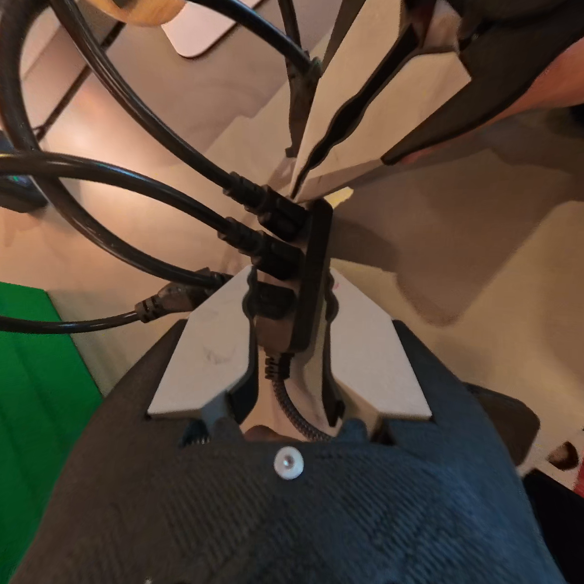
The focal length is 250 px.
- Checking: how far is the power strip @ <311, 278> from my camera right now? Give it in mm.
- approximately 167 mm
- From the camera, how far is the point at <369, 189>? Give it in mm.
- approximately 198 mm
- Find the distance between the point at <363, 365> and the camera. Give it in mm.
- approximately 75 mm
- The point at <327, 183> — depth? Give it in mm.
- approximately 146 mm
